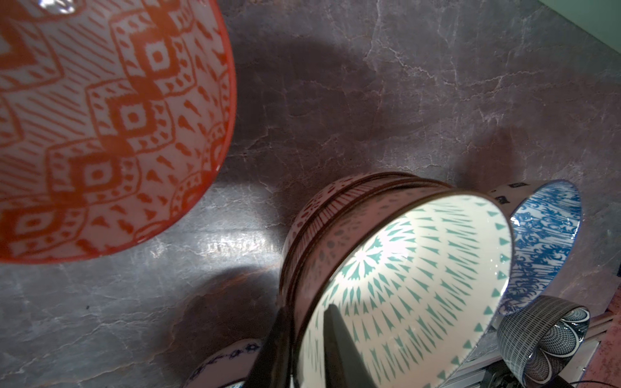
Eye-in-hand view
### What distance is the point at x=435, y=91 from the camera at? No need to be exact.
Relative to the camera, the point at x=435, y=91 sits at a depth of 0.18 m.

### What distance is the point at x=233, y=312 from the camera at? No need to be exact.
Relative to the camera, the point at x=233, y=312 sits at a depth of 0.17 m.

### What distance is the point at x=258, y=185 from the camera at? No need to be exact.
Relative to the camera, the point at x=258, y=185 sits at a depth of 0.15 m.

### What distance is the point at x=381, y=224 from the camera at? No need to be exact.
Relative to the camera, the point at x=381, y=224 sits at a depth of 0.07 m.

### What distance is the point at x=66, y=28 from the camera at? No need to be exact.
Relative to the camera, the point at x=66, y=28 sits at a depth of 0.09 m.

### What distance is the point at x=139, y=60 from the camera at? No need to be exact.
Relative to the camera, the point at x=139, y=60 sits at a depth of 0.10 m.

